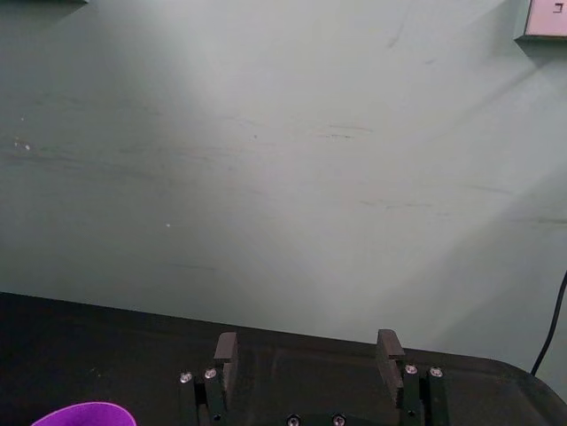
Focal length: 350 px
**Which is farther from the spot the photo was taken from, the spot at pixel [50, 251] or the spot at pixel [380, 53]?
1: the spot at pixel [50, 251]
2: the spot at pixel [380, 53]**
1

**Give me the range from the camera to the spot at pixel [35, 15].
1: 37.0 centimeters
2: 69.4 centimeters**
2

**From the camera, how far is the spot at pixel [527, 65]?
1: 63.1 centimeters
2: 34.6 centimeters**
1

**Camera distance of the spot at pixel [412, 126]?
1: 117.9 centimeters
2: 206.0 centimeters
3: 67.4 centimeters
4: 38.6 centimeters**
3

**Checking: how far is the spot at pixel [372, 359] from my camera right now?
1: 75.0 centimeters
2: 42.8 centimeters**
2

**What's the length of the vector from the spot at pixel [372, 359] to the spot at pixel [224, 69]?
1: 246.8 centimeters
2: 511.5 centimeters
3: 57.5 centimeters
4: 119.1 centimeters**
3

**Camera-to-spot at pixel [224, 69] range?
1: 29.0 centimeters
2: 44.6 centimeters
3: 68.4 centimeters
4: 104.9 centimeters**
3

